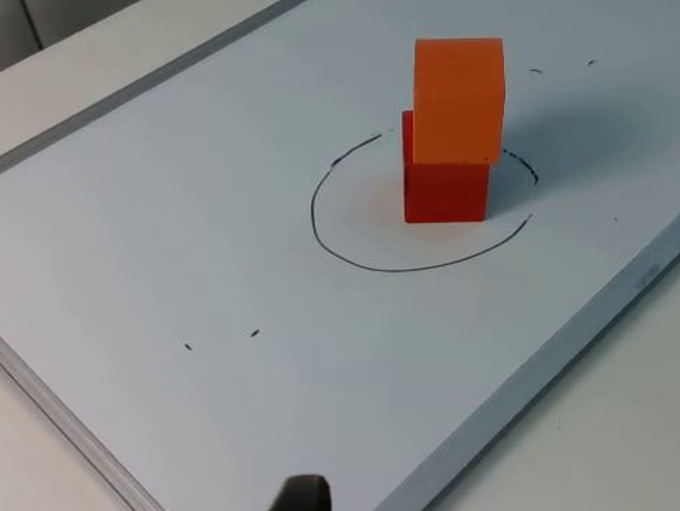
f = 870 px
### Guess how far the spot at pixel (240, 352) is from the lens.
0.478m

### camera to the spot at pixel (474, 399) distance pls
0.445m

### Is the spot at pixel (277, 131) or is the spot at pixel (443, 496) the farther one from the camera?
The spot at pixel (277, 131)

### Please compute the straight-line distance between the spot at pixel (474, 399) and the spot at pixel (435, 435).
0.030m

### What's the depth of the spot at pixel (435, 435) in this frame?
0.433m

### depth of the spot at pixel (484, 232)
0.525m

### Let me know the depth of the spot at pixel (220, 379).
0.467m

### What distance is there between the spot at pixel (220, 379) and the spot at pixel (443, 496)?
0.135m

